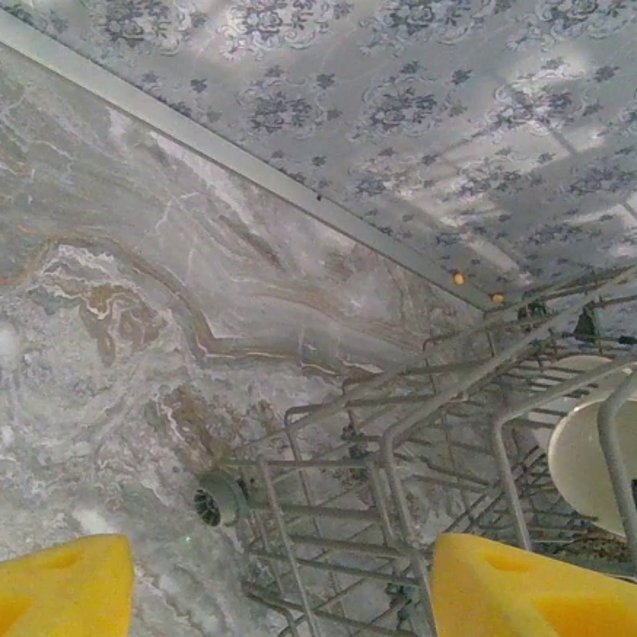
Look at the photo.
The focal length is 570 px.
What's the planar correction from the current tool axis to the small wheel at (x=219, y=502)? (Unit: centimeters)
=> Left by 3.4 centimeters, then down by 14.5 centimeters.
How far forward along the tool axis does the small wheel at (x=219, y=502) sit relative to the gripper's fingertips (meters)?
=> ~0.186 meters.
